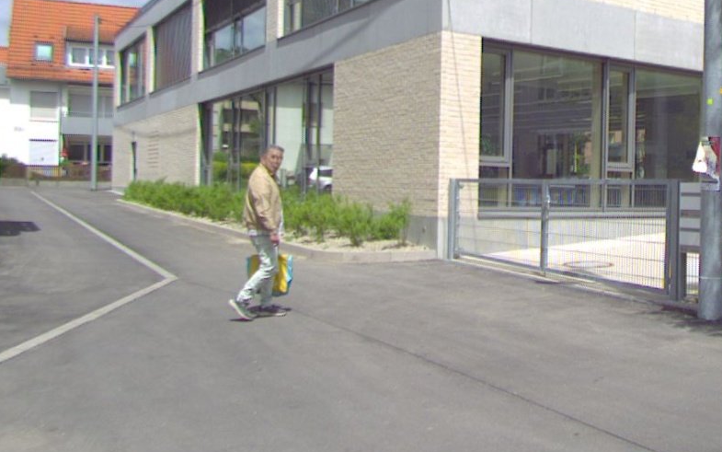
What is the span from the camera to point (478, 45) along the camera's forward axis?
15085 millimetres

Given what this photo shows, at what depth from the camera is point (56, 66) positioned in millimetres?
57268

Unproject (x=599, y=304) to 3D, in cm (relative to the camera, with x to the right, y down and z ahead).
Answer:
(260, 83, 977)

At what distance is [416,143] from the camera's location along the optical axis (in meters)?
15.6

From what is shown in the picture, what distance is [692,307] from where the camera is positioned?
30.4 feet

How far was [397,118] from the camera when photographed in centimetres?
1639

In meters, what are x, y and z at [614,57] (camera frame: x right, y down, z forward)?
(4.91, -3.13, 17.07)

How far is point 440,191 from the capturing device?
1487 centimetres

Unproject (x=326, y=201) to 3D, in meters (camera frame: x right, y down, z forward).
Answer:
(-0.57, -0.44, 16.97)

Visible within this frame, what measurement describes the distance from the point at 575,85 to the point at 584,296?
11253 mm

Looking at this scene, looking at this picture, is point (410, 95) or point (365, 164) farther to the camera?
point (365, 164)

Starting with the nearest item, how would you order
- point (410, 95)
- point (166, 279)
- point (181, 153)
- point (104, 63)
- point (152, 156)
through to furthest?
point (166, 279), point (410, 95), point (181, 153), point (152, 156), point (104, 63)

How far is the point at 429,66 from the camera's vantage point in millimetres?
15230

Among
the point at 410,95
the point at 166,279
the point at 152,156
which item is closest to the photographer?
the point at 166,279

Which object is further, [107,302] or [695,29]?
[695,29]

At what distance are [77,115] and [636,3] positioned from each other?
147 feet

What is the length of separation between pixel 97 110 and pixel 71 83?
7.40 ft

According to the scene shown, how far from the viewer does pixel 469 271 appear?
1285 centimetres

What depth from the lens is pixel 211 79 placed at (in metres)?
29.1

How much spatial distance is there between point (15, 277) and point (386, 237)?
19.2 feet

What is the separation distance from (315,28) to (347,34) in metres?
1.97

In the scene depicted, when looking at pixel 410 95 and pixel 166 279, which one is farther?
pixel 410 95

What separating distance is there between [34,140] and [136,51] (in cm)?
1717
